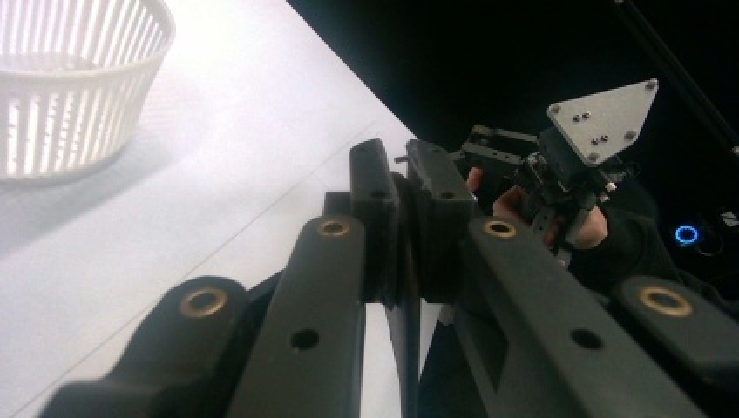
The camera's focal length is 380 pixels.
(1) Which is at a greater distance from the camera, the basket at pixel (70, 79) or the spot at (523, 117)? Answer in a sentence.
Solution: Out of the basket at pixel (70, 79) and the spot at (523, 117), the one further from the camera is the spot at (523, 117).
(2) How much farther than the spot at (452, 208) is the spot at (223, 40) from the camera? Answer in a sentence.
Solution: Along the optical axis, the spot at (223, 40) is offset behind the spot at (452, 208) by 33.5 centimetres.
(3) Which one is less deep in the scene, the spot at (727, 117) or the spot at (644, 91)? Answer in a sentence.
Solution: Out of the spot at (727, 117) and the spot at (644, 91), closest to the camera is the spot at (644, 91).
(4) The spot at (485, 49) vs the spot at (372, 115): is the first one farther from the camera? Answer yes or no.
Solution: Yes.
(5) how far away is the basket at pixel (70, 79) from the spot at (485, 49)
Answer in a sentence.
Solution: The straight-line distance between the spot at (485, 49) and the basket at pixel (70, 79) is 107.0 centimetres.
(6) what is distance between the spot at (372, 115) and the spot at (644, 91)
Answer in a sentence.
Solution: As the crow flies, the spot at (372, 115) to the spot at (644, 91) is 33.9 centimetres.
